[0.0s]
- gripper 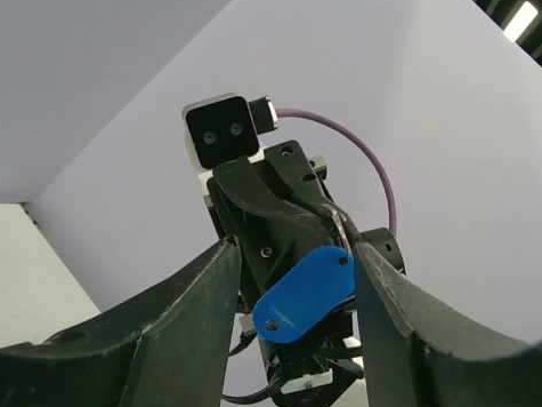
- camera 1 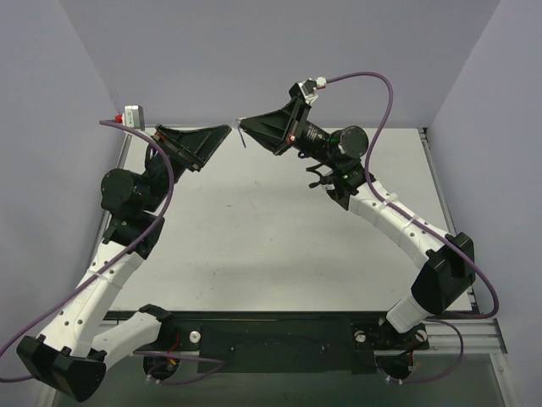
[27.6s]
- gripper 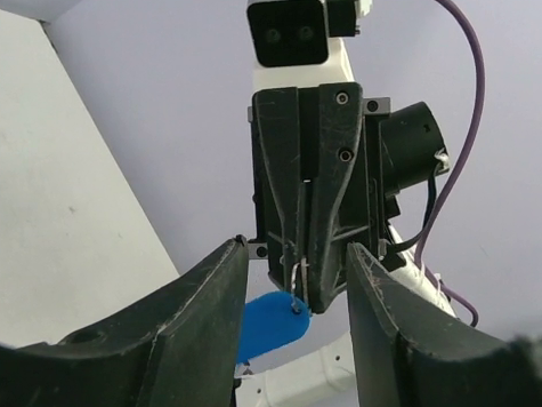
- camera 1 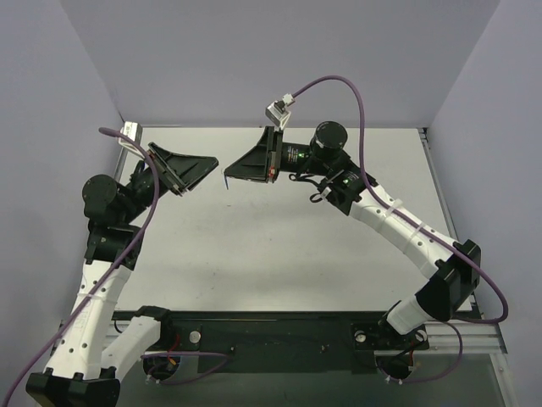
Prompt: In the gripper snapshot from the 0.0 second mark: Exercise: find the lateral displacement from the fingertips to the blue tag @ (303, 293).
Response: Right by 0.3 cm.

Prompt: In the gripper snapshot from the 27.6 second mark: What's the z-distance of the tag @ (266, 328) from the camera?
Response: About 15.9 cm.

